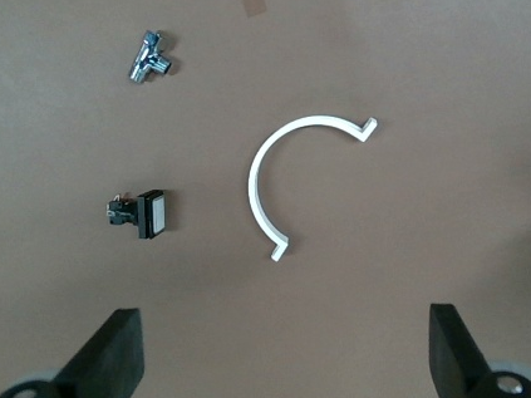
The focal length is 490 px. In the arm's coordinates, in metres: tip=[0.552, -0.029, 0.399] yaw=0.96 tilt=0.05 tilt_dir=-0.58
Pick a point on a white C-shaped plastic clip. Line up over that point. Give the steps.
White C-shaped plastic clip: at (310, 121)
Where the gripper would land: (309, 139)
Error right in the picture ≈ 0.001 m
Error up in the picture ≈ 0.023 m
Picture right, in the arm's axes = (cos(yaw), sin(yaw)) = (cos(0.96), sin(0.96)) = (0.574, 0.819)
Picture up, in the arm's axes = (-sin(yaw), cos(yaw)) = (-0.819, 0.574)
Move = error right × picture right + error up × picture up = 0.001 × (0.574, 0.819) + 0.023 × (-0.819, 0.574) = (-0.018, 0.014) m
Target = tip + move = (0.552, -0.029) + (-0.018, 0.014) = (0.534, -0.015) m
Distance to move = √((-0.018)² + 0.014²) = 0.023 m
Already lined up (within 0.02 m)? 0.023 ≥ 0.02, so no
